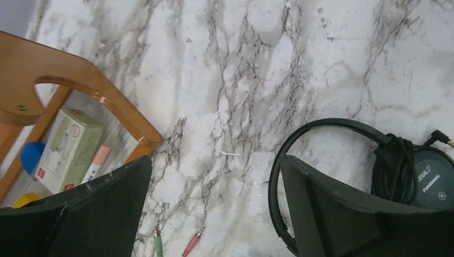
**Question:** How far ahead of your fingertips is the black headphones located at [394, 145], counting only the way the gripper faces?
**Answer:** 4.0 centimeters ahead.

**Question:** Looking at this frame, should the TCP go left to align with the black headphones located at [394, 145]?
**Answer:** no

